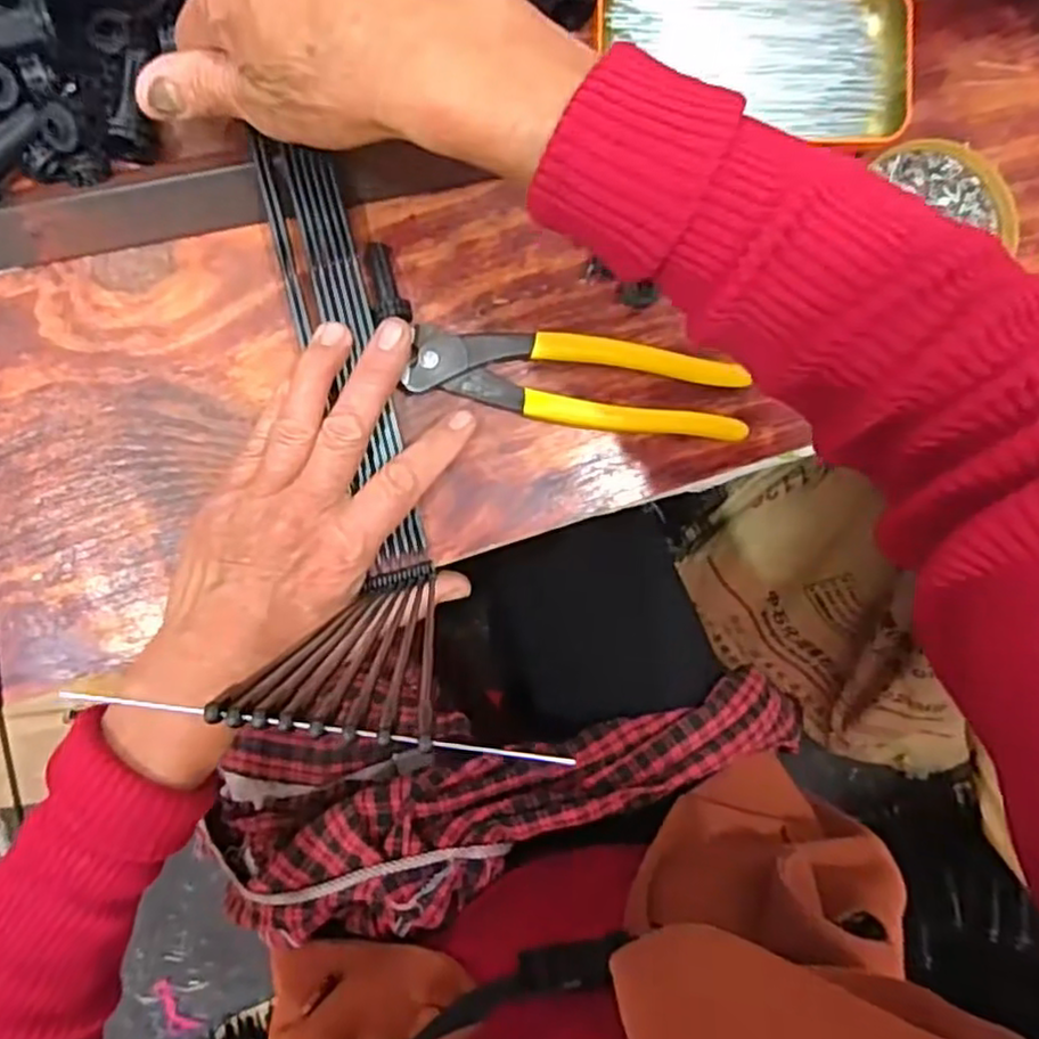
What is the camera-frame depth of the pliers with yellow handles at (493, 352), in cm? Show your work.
Edge pixels: (400, 382), (749, 433)
True size parallel to the image plane ≈ 16.4 cm
Size in the image = sqrt((749 - 400)^2 + (433 - 382)^2) = 353 px
Focal length ≈ 770 px
Depth = focal length * true size / size in the image = 770 * 16.4 / 353 = 35.8 cm
